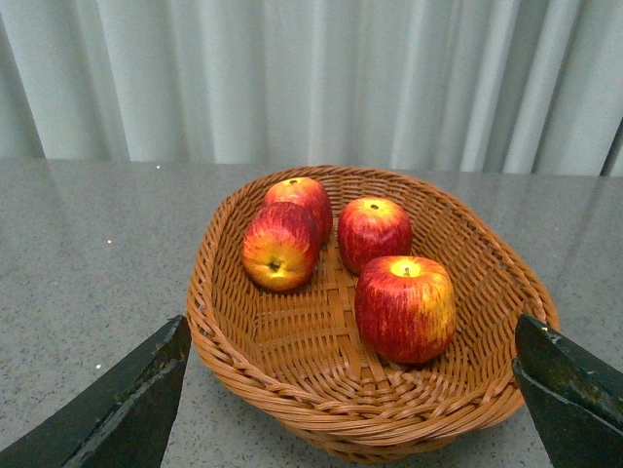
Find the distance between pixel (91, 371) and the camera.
27.4 cm

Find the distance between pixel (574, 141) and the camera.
64.2 cm

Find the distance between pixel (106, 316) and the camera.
32.6 cm

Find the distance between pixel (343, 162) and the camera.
69.2 cm

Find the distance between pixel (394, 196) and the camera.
43.9 cm

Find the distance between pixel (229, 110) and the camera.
63.9 cm

